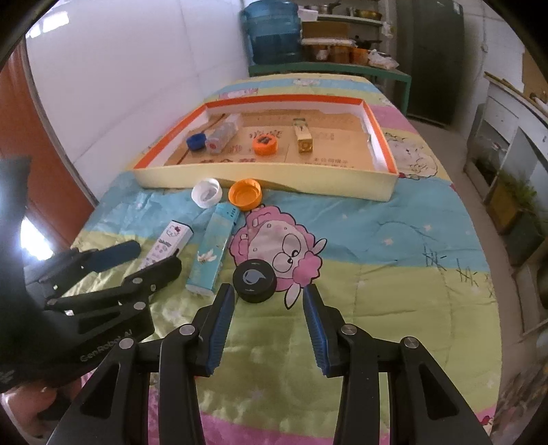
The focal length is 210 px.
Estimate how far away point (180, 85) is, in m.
0.402
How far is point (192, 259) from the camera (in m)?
0.167
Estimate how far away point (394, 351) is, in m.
0.065
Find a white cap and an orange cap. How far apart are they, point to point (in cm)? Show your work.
White cap: pixel (206, 193), depth ≈ 20.7 cm
Orange cap: pixel (244, 193), depth ≈ 19.7 cm
Offset across the image ≈ 4.1 cm
Depth offset = 20.7 - 19.7 = 1.0 cm
Straight-line distance = √(offset across the image² + depth offset²) = √(4.1² + 1.0²) = 4.2 cm
